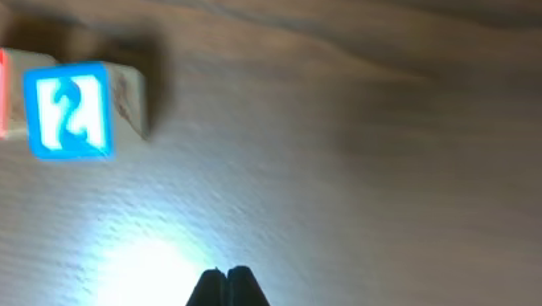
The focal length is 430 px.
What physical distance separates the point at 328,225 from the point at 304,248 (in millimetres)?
12

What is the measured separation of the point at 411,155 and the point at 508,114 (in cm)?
3.4

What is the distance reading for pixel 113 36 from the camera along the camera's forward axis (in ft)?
0.526

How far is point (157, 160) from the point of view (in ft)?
0.541

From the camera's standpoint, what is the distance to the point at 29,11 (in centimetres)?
16.1

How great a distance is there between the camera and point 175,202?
0.546 ft

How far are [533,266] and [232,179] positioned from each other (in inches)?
4.30

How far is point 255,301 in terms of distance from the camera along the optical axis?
0.250ft

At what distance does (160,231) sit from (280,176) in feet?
0.173

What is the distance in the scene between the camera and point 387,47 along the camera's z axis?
0.154 m

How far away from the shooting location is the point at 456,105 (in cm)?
15.5

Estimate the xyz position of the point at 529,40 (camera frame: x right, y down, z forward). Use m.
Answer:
(0.085, -0.037, 0.151)

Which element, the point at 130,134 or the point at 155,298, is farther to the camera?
the point at 155,298

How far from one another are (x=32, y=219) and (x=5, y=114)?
0.178 ft

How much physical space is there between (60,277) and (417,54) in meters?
0.166

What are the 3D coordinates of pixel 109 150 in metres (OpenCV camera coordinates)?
(-0.053, -0.001, 0.134)

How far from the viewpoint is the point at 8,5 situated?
0.531ft

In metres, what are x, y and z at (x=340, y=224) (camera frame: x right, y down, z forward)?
(0.025, 0.026, 0.163)

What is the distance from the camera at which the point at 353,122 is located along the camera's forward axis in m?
0.158
